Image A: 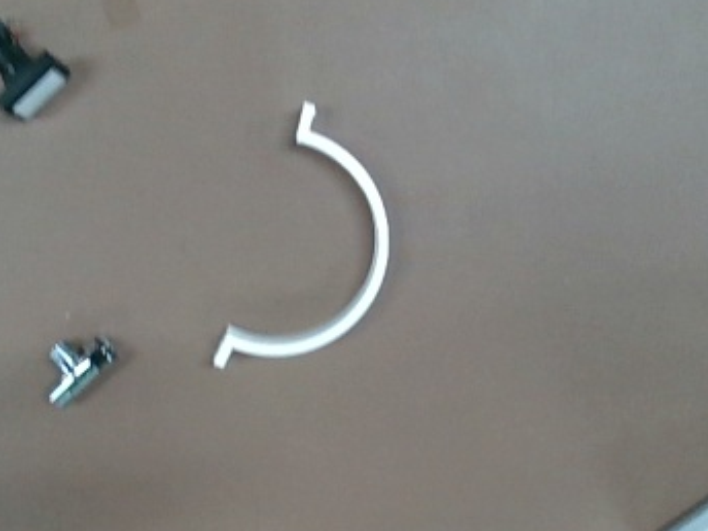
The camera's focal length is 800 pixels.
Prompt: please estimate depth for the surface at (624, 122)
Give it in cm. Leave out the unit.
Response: 59.6

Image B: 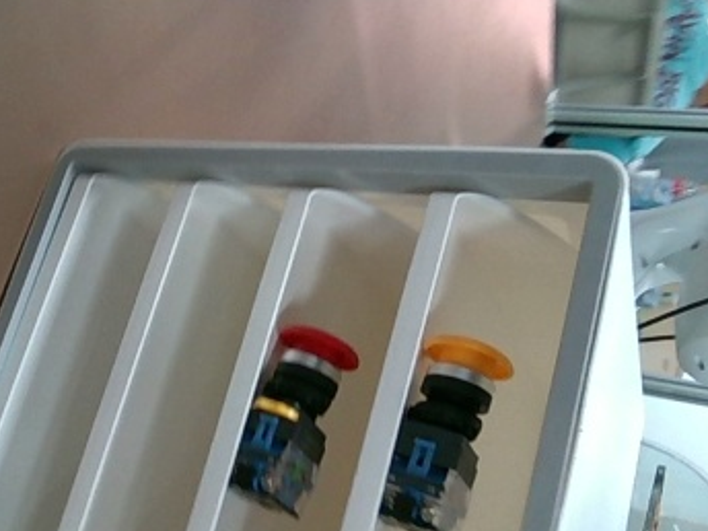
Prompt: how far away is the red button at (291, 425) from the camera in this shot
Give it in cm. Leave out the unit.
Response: 32.8

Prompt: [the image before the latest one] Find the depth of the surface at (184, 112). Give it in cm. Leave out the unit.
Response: 56.4

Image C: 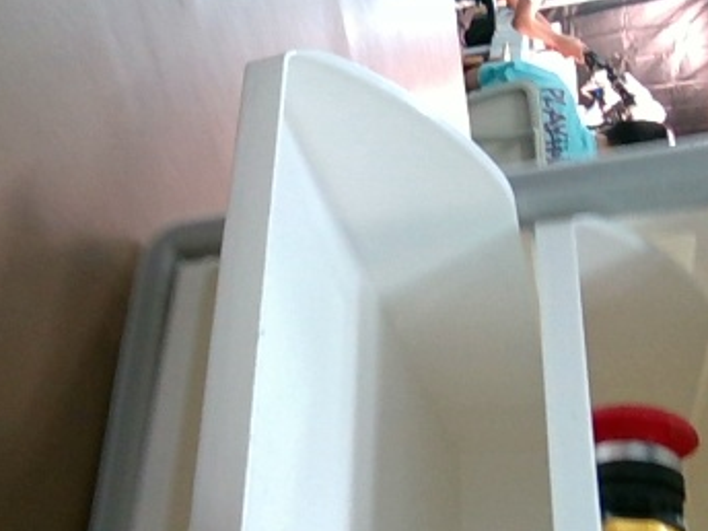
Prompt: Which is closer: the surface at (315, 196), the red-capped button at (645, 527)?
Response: red-capped button at (645, 527)

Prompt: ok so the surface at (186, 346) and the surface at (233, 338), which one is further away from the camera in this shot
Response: surface at (186, 346)

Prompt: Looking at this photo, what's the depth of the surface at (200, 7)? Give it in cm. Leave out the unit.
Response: 38.2

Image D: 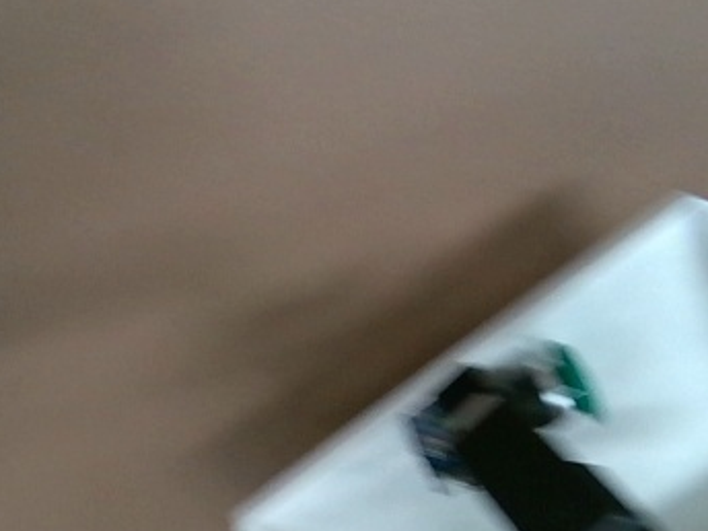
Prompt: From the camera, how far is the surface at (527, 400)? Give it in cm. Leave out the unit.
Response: 33.9

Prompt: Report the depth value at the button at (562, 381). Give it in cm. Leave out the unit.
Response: 35.6

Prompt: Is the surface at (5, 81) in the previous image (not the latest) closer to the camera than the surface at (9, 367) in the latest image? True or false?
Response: true

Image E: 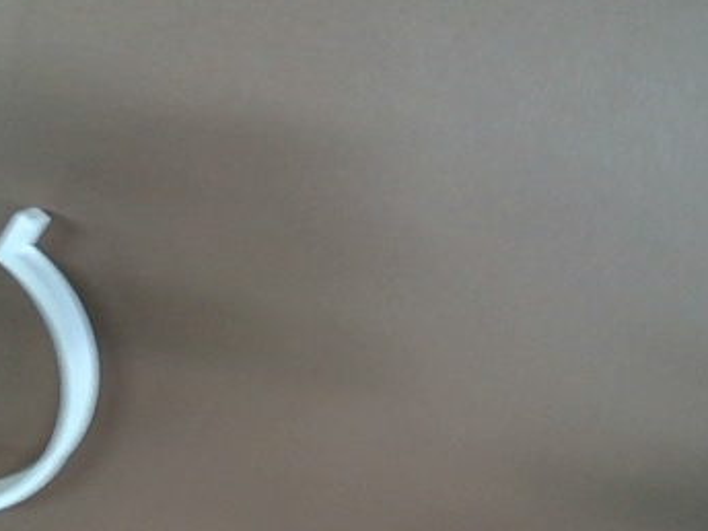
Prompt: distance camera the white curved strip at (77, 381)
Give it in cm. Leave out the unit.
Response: 38.0

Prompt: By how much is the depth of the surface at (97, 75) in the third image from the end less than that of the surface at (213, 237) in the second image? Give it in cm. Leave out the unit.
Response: 11.2

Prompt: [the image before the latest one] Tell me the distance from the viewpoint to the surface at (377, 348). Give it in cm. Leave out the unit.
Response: 44.5

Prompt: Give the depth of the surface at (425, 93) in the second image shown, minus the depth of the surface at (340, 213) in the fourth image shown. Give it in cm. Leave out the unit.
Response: 55.0

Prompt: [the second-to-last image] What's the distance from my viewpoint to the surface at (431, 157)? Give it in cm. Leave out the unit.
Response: 40.7

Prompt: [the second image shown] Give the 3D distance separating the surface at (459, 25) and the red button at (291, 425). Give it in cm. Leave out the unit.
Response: 81.1

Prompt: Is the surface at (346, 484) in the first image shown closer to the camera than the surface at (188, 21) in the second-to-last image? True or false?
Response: false

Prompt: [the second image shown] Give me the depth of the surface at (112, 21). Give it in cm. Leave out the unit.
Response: 45.8

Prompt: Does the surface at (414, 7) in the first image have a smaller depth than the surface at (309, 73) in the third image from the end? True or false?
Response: false

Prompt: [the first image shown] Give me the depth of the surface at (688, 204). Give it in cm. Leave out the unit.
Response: 60.7

